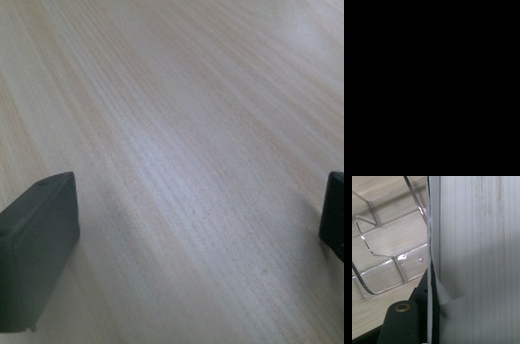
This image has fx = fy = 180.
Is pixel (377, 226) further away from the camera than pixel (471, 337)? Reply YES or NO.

YES

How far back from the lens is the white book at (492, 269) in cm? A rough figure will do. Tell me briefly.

Roughly 7 cm from the viewpoint.

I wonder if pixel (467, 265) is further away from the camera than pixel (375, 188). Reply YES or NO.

NO

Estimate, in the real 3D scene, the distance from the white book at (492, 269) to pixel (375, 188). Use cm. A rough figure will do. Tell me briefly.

The distance is about 30 cm.

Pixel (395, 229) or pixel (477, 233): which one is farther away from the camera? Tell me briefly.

It's pixel (395, 229).

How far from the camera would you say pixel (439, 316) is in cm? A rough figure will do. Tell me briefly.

Approximately 7 cm.

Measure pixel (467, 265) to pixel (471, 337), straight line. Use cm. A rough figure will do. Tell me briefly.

~3 cm

